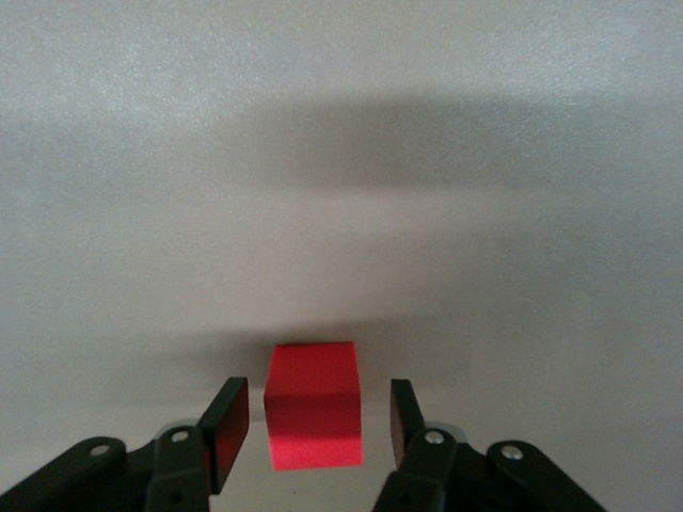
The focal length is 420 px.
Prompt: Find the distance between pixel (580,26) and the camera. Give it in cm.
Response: 13.9 cm

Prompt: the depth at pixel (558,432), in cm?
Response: 19.0 cm

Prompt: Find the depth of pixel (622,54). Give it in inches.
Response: 5.6 in

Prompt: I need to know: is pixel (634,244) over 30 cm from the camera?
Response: no

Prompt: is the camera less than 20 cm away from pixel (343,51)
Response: yes

